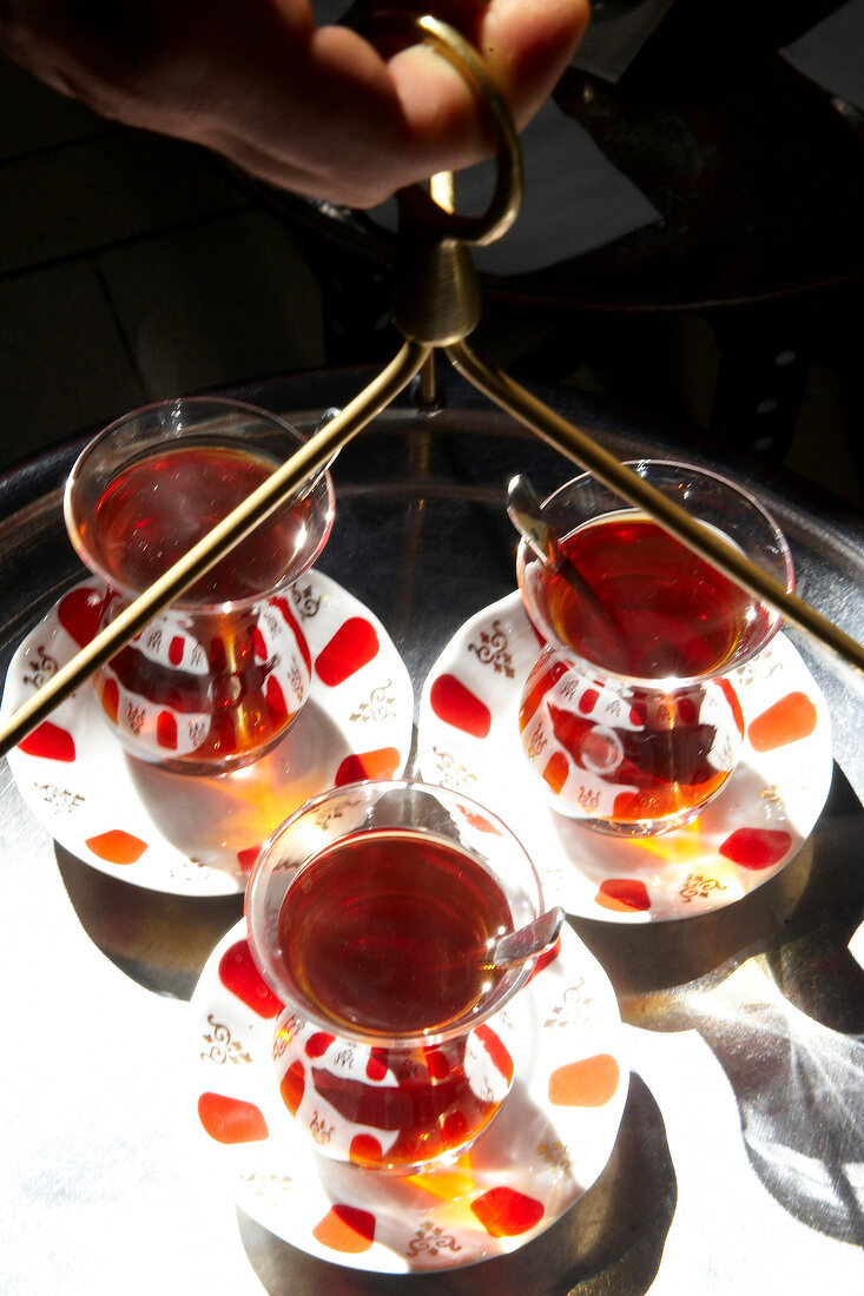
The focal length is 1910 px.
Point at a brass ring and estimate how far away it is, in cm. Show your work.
Pixel: (492, 118)
Opposite edges: (429, 14), (492, 240)
Size in pixels = √((492 - 429)² + (240 - 14)²) = 235 px
Actual size ≈ 3.9 cm
Depth = focal length · actual size / size in pixels = 1910 · 3.9 / 235 = 31.7 cm
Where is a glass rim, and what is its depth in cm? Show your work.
Pixel: (351, 1026)
Opposite edges: (344, 786), (420, 1045)
Size in pixels = √((420 - 344)² + (1045 - 786)²) = 270 px
Actual size ≈ 6.1 cm
Depth = focal length · actual size / size in pixels = 1910 · 6.1 / 270 = 43.2 cm
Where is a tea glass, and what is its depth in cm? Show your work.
Pixel: (389, 967)
Opposite edges: (389, 780), (394, 1169)
Size in pixels = √((394 - 389)² + (1169 - 780)²) = 389 px
Actual size ≈ 9.3 cm
Depth = focal length · actual size / size in pixels = 1910 · 9.3 / 389 = 45.7 cm
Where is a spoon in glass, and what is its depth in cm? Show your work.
Pixel: (559, 560)
Opposite edges: (510, 480), (619, 656)
Size in pixels = √((619 - 510)² + (656 - 480)²) = 207 px
Actual size ≈ 5.2 cm
Depth = focal length · actual size / size in pixels = 1910 · 5.2 / 207 = 48.0 cm
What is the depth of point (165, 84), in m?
0.291
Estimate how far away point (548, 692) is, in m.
0.501
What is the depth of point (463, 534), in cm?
60.1
